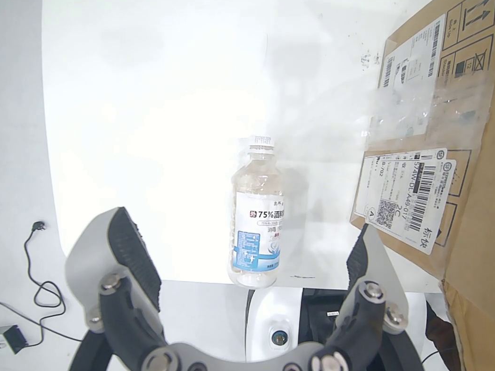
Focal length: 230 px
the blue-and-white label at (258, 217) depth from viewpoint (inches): 9.7
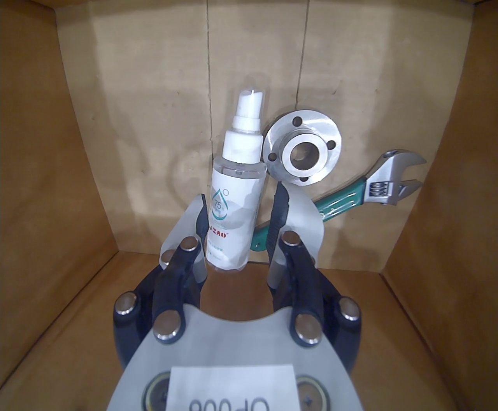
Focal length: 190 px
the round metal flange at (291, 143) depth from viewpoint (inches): 5.1
